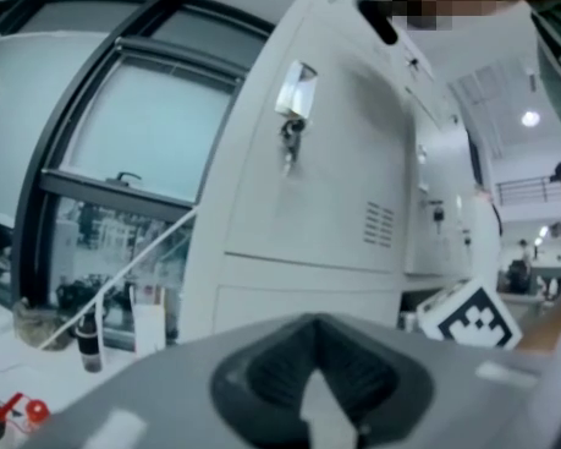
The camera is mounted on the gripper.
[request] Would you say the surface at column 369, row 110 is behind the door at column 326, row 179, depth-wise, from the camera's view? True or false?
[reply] True.
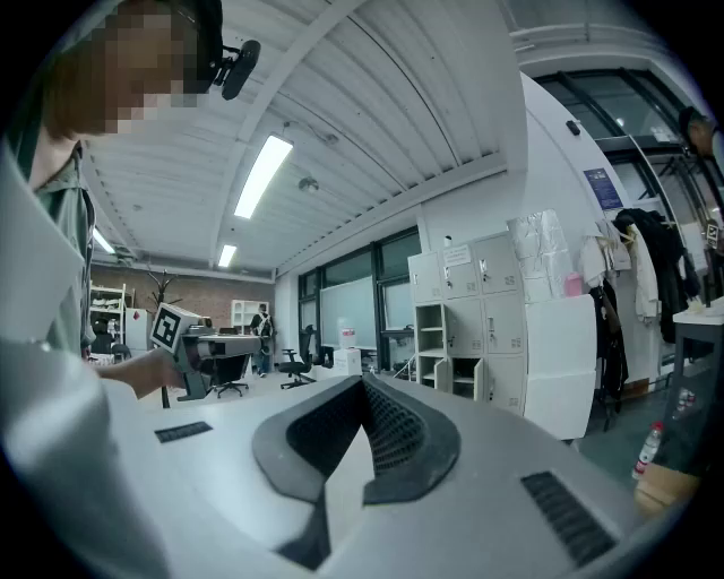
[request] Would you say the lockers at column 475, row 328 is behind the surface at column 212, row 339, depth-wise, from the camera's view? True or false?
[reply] True.
